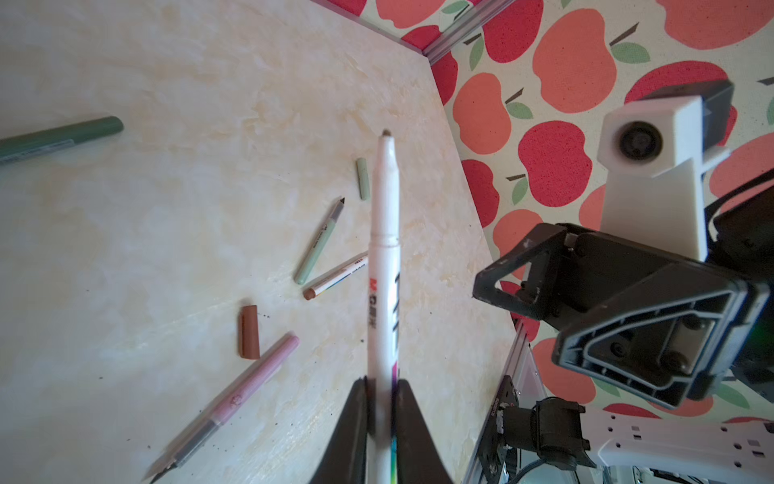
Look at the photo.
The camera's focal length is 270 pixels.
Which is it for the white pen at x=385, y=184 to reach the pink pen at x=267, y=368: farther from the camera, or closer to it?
Farther.
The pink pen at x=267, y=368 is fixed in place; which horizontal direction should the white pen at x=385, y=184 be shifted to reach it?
Left.
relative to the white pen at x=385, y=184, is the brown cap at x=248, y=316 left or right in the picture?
Left.
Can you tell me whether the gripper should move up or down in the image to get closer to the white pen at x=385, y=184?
Up.
